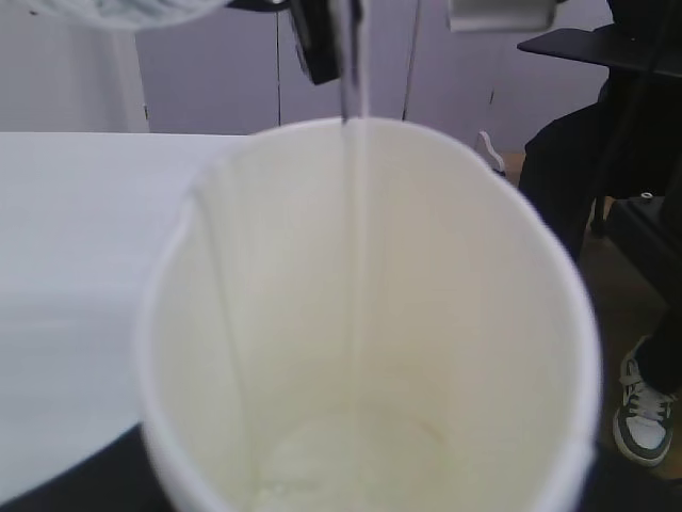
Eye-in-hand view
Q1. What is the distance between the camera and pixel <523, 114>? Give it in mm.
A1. 1922 millimetres

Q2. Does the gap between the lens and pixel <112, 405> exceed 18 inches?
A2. no

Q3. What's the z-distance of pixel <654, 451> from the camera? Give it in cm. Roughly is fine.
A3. 96 centimetres

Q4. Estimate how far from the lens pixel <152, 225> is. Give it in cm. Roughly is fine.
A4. 34 centimetres

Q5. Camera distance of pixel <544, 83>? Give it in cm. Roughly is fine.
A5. 186 centimetres

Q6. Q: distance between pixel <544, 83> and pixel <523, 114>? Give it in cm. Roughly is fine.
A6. 12 centimetres

